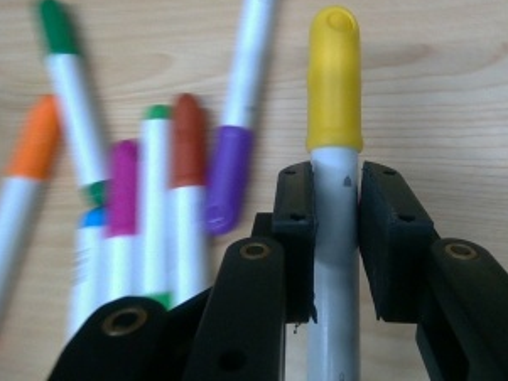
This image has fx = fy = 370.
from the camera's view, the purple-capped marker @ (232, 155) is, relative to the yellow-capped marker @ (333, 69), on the left.
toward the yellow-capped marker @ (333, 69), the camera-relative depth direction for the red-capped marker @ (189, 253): closer
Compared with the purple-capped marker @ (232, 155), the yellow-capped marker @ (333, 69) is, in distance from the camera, closer.
